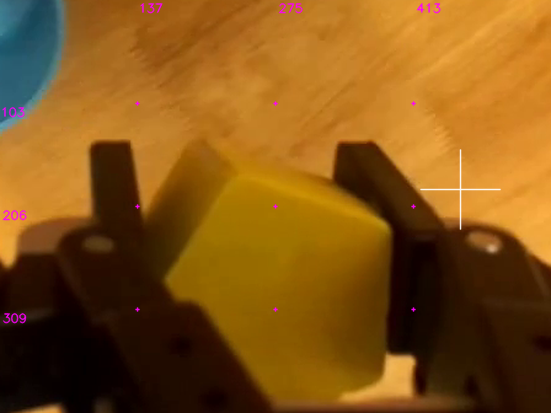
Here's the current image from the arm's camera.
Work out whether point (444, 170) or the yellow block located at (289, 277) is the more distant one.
Point (444, 170), it's more distant.
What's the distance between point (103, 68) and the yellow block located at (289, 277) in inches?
Somewhere around 8.6 inches.
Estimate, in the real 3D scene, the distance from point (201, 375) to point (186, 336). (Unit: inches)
Estimated: 0.3 inches.
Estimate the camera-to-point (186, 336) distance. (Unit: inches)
3.9 inches or so.
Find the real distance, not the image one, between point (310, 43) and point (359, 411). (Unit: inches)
Approximately 10.6 inches.
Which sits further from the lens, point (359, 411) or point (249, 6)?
Point (249, 6), by depth.
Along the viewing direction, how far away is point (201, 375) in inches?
Around 3.6 inches.
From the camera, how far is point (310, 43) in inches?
It's roughly 14.0 inches from the lens.
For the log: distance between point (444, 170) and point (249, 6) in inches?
I get 4.1 inches.
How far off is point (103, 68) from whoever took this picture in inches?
Its depth is about 13.6 inches.
